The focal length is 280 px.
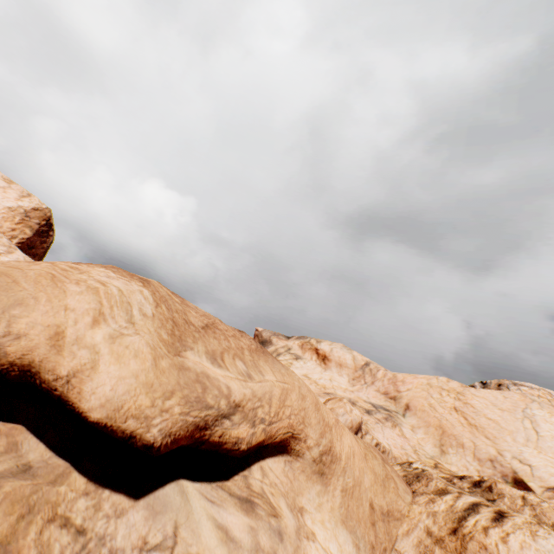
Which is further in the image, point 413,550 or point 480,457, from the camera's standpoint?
point 480,457

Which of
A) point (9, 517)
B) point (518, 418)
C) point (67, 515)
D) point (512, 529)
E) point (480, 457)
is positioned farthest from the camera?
point (518, 418)

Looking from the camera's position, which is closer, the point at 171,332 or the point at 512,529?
the point at 171,332

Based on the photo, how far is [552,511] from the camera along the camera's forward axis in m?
9.10

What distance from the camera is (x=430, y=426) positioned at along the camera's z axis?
67.6ft

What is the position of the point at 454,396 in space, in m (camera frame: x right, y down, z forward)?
(14.35, 9.60, 22.34)

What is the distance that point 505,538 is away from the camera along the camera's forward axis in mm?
7082

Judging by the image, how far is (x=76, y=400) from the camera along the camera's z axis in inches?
167

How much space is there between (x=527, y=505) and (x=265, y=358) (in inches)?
409

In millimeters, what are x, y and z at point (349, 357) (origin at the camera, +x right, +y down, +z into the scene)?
(7783, 8715, 29828)

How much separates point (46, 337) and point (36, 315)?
0.41 meters

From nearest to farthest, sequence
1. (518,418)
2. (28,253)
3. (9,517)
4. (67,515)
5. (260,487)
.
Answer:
1. (9,517)
2. (67,515)
3. (260,487)
4. (518,418)
5. (28,253)

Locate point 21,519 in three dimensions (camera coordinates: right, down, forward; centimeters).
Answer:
(-333, 316, 360)

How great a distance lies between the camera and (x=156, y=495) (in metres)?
5.03

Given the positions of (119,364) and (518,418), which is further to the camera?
(518,418)

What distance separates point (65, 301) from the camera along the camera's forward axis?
192 inches

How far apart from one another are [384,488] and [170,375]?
25.9 feet

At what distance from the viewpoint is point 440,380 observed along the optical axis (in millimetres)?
25438

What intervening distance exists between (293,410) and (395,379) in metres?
23.7

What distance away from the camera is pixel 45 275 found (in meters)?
5.02

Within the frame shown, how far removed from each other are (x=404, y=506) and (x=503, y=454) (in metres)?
13.1

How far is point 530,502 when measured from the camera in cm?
942

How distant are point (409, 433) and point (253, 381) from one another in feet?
64.6
